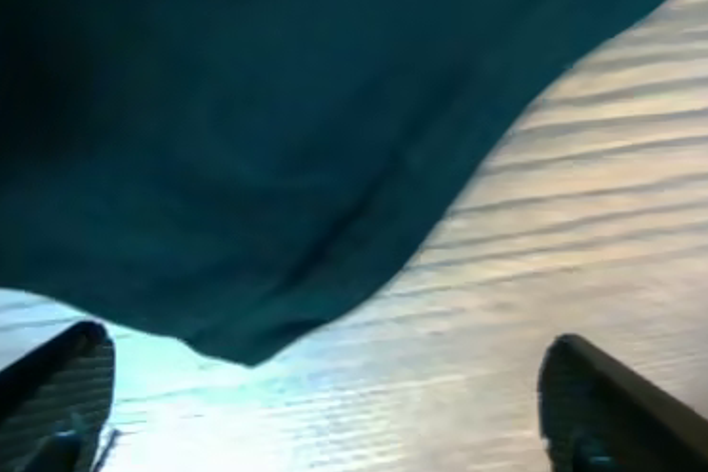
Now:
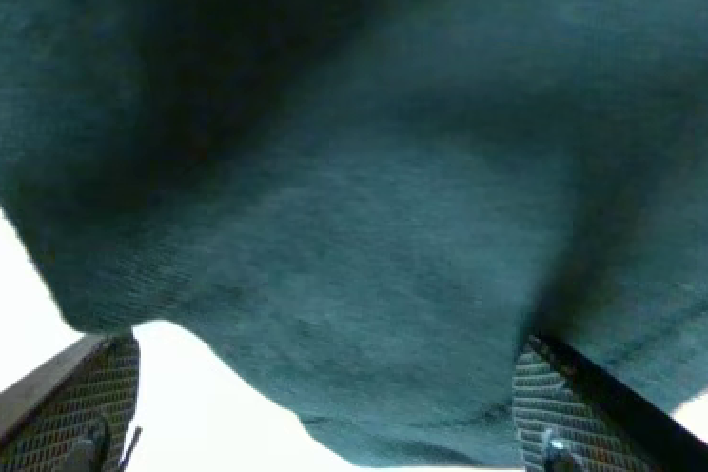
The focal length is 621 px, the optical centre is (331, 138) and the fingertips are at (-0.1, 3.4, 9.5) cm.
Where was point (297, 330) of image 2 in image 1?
[124, 265]
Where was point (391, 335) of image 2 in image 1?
[192, 244]
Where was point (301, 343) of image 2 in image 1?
[134, 274]
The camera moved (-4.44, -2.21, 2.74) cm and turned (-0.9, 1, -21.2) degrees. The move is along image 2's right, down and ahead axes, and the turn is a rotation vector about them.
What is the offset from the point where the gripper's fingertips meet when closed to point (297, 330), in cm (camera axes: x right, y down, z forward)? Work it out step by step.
Same point in image 1: (124, 265)
Lens distortion: small
Without the rotation = (124, 265) rotated by (0.9, -1, 21.2) degrees = (82, 170)
Disparity in x = 82 − 297 = -215 px
Pixels from centre = 82 − 331 = -249 px
Depth = (focal length × move right − pixels from centre × move ahead) / disparity = (621 × (-4.44) − (-249) × 2.74) / (-215) = (-2757.24 − (-682.26)) / (-215) = -2074.98 / (-215) = 9.7 cm
Right of the camera = (x − centre x) × depth / focal length = (297 − 331) × 9.7 / 621 = -0.5 cm
Down from the camera = (y − centre y) × depth / focal length = (330 − 138) × 9.7 / 621 = 3.0 cm
From the fingertips = (right, down, depth) − fingertips = (-0.5, 3.0, 9.7) − (-0.1, 3.4, 9.5) = (-0.4, -0.4, 0.2) cm
Would the fingertips close on that exact spot? yes
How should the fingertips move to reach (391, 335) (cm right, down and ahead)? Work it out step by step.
Same point in image 1: (192, 244)
Lens distortion: small
Without the rotation = (192, 244) rotated by (0.9, -1, 21.2) degrees = (154, 175)
Disparity in x = 154 − 391 = -237 px
Pixels from centre = 154 − 331 = -177 px
Depth = (focal length × move right − pixels from centre × move ahead) / disparity = (621 × (-4.44) − (-177) × 2.74) / (-237) = (-2757.24 − (-484.98)) / (-237) = -2272.26 / (-237) = 9.6 cm
Right of the camera = (x − centre x) × depth / focal length = (391 − 331) × 9.6 / 621 = 0.9 cm
Down from the camera = (y − centre y) × depth / focal length = (335 − 138) × 9.6 / 621 = 3.0 cm
From the fingertips = (right, down, depth) − fingertips = (0.9, 3.0, 9.6) − (-0.1, 3.4, 9.5) = (1.0, -0.4, 0.1) cm
Would the fingertips close on that exact spot? yes
